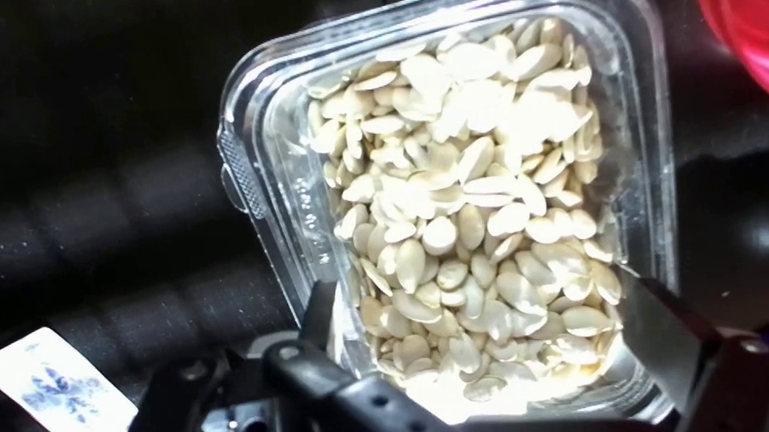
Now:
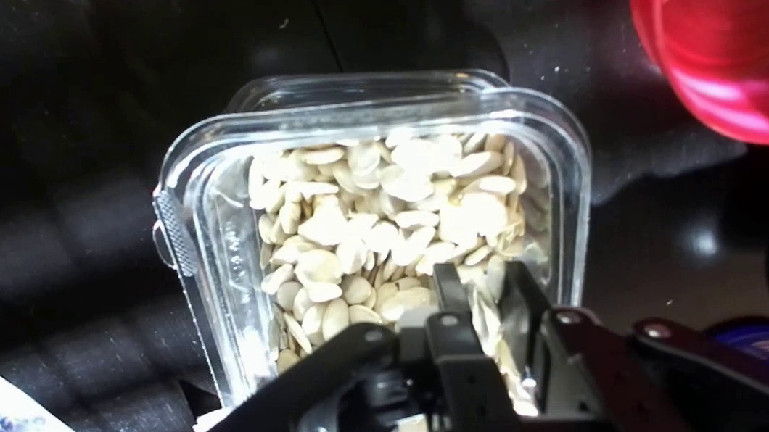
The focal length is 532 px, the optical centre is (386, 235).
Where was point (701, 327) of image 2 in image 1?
[761, 322]
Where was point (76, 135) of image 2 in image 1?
[142, 100]
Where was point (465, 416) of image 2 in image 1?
on the gripper
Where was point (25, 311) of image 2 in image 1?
[85, 272]
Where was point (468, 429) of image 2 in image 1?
on the gripper
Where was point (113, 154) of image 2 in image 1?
[175, 120]
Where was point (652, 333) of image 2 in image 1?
on the gripper
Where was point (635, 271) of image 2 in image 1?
[689, 260]
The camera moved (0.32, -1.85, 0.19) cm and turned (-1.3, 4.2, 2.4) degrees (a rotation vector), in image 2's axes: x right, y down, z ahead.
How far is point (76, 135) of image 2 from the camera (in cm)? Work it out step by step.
Match in image 1: (142, 100)
Lens distortion: small
Without the rotation = (142, 100) rotated by (1.3, -4.2, -2.4) degrees = (85, 93)
Shift in y = 93 - 135 = -42 px
Pixels from centre = 93 - 235 = -142 px
Depth = (focal length · move down - pixels from centre · move ahead) / shift = (532 · (-1.85) - (-142) · 0.19) / (-42) = (-984.2 - (-26.98)) / (-42) = -957.22 / (-42) = 22.8 cm
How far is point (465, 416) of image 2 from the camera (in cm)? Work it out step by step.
Match in image 1: it moves with the camera, so can't triangulate
Estimated depth ≈ 8.7 cm
